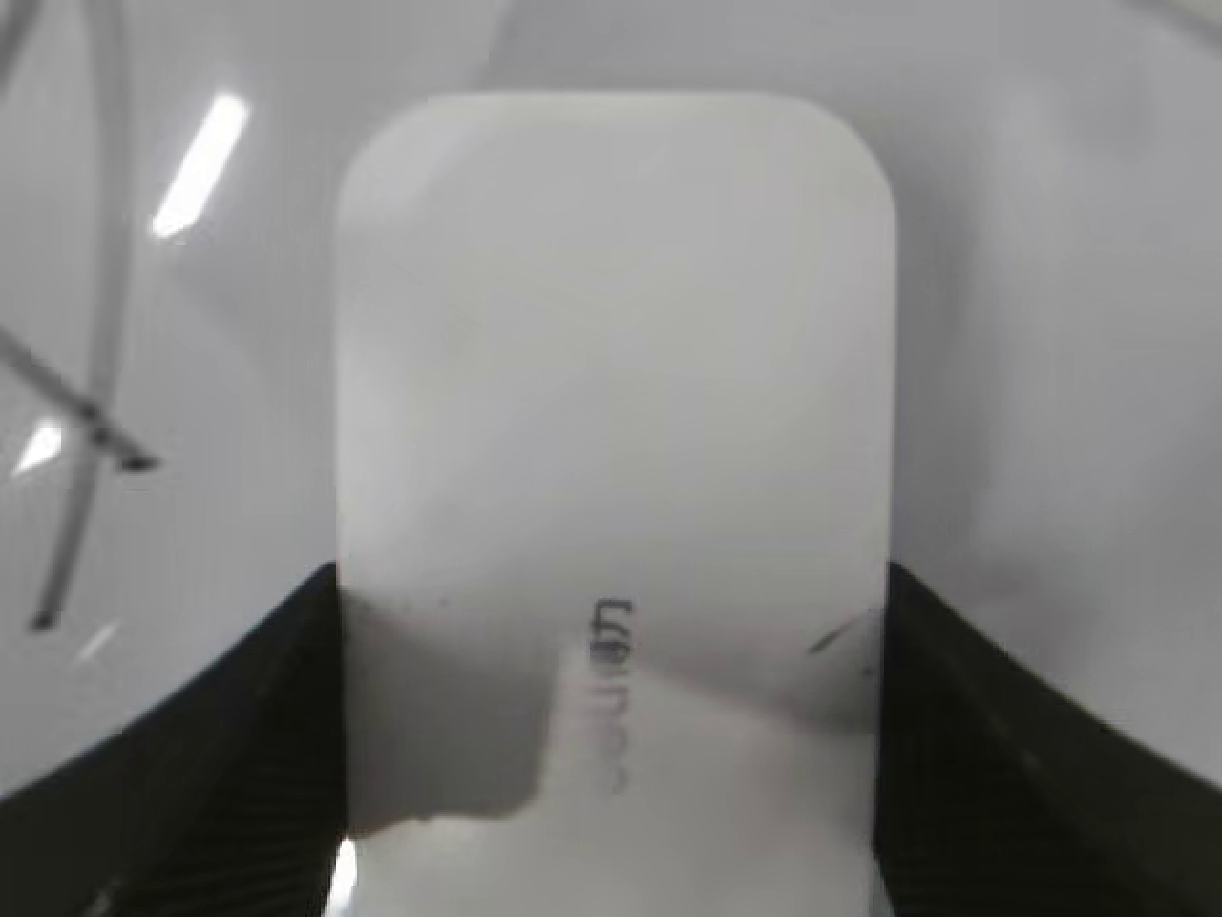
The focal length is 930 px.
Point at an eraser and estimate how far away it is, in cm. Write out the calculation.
Location: (617, 480)
Endpoints: (338, 504), (888, 504)
Apparent span = 888 - 338 = 550 px
Actual span: about 6.4 cm
Depth = focal length * actual span / apparent span = 930 * 6.4 / 550 = 10.8 cm
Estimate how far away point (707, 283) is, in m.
0.11
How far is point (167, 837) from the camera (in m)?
0.07
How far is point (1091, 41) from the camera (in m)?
0.13
